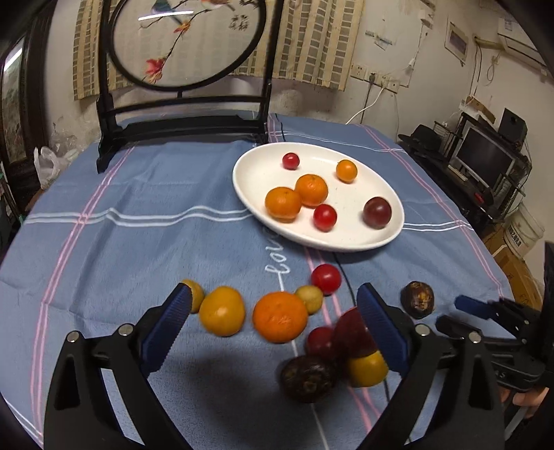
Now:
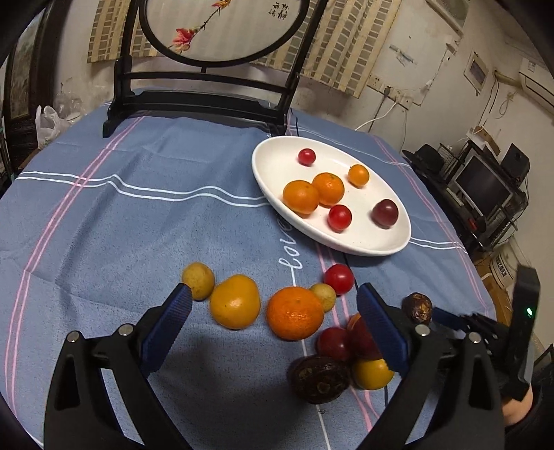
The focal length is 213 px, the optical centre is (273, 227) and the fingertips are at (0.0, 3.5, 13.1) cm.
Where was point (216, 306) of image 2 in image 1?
[204, 317]
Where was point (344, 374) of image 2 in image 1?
[330, 372]
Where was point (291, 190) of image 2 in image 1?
[272, 198]
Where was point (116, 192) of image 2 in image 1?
[114, 225]
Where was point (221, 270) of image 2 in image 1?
[212, 283]
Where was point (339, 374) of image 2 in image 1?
[324, 373]
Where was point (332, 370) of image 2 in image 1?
[317, 369]
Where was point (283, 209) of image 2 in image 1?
[263, 219]
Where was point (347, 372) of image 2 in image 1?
[332, 370]
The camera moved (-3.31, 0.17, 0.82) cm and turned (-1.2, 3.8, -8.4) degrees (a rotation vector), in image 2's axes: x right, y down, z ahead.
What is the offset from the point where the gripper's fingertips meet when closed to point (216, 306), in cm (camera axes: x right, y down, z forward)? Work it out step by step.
Same point in image 1: (204, 317)
Lens distortion: too large to triangulate
Estimated depth ≈ 13.6 cm
Right of the camera ≈ -3.9 cm
Down from the camera ≈ 5.4 cm
Offset = (right, down, depth) - fingertips = (-3.9, 5.4, 13.6) - (0.0, 3.5, 13.1) = (-3.9, 1.9, 0.5) cm
Would closing now pinch that exact spot? no
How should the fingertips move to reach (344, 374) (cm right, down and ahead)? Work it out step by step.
Same point in image 1: (330, 372)
Lens distortion: too large to triangulate
Estimated depth ≈ 11.8 cm
Right of the camera ≈ 5.0 cm
Down from the camera ≈ 10.3 cm
Offset = (right, down, depth) - fingertips = (5.0, 10.3, 11.8) - (0.0, 3.5, 13.1) = (5.0, 6.8, -1.3) cm
Would closing now pinch that exact spot? no
